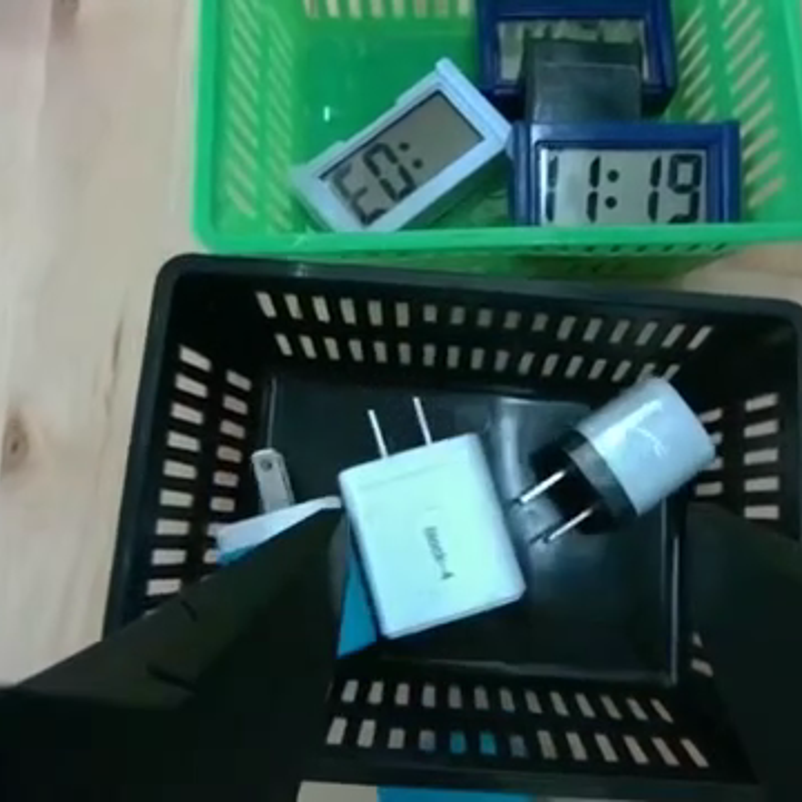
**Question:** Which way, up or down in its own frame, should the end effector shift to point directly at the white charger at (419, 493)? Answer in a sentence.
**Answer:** It's down.

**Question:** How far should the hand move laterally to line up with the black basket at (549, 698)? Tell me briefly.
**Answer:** Approximately 1.5 cm to the right.

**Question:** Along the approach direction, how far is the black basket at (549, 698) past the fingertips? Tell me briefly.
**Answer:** Close to 5.6 cm.

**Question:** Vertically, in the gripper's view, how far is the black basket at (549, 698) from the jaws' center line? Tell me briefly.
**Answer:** Target offset 8.1 cm down.

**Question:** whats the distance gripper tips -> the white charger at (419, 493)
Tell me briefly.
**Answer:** Something like 7.6 cm.

